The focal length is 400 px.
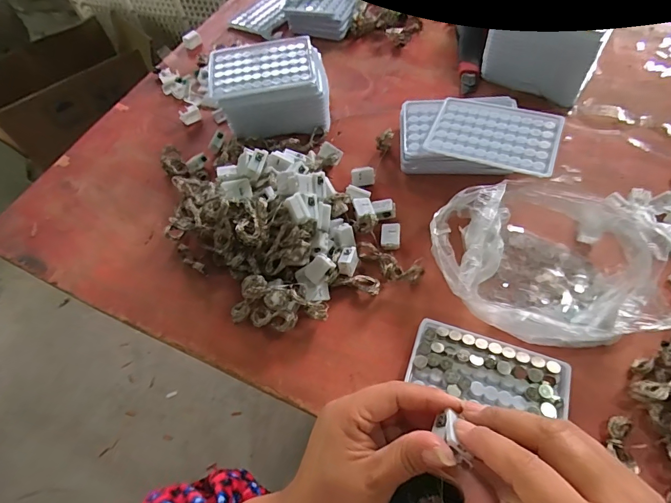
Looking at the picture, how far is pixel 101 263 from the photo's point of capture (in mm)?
442

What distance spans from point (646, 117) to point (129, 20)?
4.272 feet

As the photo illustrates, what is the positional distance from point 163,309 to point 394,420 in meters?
0.258

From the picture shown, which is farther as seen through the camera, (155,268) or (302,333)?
(155,268)

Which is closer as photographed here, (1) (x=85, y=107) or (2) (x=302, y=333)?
(2) (x=302, y=333)

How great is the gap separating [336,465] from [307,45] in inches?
18.57

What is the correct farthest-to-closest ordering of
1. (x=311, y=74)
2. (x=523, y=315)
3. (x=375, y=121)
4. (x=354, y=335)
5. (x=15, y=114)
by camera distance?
1. (x=15, y=114)
2. (x=375, y=121)
3. (x=311, y=74)
4. (x=354, y=335)
5. (x=523, y=315)

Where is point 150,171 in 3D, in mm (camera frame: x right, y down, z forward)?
(-233, -100, 503)

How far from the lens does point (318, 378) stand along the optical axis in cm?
36.1

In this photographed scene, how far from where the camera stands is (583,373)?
1.156 feet

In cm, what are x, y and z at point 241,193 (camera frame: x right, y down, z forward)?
(-8.9, -5.5, 38.0)

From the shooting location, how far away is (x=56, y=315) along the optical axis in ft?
3.225

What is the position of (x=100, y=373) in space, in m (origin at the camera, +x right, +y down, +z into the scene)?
(-0.529, 0.275, 0.901)

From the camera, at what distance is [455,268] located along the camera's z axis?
364mm

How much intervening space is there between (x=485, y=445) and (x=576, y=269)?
10.63 inches

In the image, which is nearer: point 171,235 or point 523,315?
point 523,315

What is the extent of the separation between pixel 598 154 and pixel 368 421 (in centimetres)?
43.4

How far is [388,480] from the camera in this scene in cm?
24.0

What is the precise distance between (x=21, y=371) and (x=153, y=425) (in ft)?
1.155

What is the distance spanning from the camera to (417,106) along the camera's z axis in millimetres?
478

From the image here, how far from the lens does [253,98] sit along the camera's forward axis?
1.574ft

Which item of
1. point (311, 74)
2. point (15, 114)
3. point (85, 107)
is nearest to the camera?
point (311, 74)

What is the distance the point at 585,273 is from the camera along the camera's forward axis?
404 millimetres
